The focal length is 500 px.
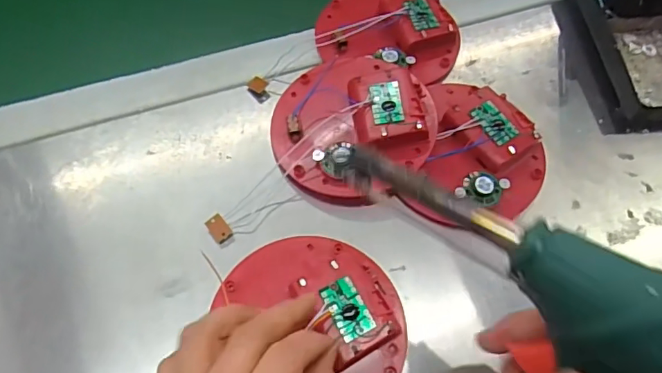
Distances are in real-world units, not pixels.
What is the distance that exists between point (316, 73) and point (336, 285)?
182 mm

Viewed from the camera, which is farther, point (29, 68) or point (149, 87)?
point (29, 68)

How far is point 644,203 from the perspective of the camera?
14.86 inches

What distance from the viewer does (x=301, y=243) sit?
0.343m

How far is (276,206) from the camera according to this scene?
14.39 inches

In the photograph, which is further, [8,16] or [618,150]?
[8,16]

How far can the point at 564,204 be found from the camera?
1.225 ft

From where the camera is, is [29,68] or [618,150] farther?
[29,68]

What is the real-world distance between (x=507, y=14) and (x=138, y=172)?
355mm

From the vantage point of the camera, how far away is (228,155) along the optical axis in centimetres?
38.2

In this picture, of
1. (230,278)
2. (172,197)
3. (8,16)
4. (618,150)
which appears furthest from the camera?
(8,16)

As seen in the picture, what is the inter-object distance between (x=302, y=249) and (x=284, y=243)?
1.3 centimetres

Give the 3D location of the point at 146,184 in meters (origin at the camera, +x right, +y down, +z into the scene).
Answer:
(-0.135, -0.002, 0.368)

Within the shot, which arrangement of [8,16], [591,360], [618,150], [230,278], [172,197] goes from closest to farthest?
[591,360] < [230,278] < [172,197] < [618,150] < [8,16]

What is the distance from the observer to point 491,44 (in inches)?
17.60

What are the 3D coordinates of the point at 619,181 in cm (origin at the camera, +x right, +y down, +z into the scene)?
(22.1, -0.3, 38.6)

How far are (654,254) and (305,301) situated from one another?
258 millimetres

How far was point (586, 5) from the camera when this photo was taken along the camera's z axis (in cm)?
45.6

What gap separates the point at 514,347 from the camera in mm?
237

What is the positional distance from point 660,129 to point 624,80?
4.9cm

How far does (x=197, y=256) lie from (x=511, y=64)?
30.8cm

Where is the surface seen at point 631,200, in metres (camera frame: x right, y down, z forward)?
(0.225, 0.010, 0.377)

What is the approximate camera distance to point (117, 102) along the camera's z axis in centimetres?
40.6
